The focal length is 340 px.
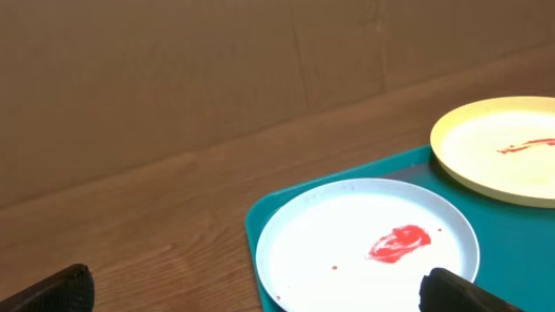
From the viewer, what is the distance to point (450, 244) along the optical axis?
297mm

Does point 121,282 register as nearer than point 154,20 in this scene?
Yes

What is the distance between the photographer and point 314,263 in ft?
1.035

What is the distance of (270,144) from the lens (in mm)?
564

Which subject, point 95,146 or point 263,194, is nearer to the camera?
point 263,194

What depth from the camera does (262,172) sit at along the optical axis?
0.488 metres

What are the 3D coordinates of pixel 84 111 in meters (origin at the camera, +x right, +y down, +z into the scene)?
(-0.321, -0.073, 0.548)

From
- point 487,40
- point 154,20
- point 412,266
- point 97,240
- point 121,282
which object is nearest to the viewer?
point 412,266

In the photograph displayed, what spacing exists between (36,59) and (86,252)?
0.314 metres

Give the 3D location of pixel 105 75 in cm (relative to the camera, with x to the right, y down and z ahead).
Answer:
(-27.7, -13.0, 53.4)

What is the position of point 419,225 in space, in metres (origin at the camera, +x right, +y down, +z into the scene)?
(0.132, 0.065, 0.325)

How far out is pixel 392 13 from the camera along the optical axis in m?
0.597

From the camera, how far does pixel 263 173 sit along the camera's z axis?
48.4 cm

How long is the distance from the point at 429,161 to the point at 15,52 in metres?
0.606

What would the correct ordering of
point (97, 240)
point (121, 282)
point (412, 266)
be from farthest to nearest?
1. point (97, 240)
2. point (121, 282)
3. point (412, 266)

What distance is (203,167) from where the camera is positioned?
54.6cm

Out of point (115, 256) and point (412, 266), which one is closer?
point (412, 266)

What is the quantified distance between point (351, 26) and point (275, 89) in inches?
6.57

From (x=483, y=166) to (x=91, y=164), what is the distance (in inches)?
23.19

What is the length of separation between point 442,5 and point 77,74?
0.624 metres

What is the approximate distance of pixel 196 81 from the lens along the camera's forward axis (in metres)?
0.570

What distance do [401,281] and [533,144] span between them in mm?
239

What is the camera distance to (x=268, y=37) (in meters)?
0.566
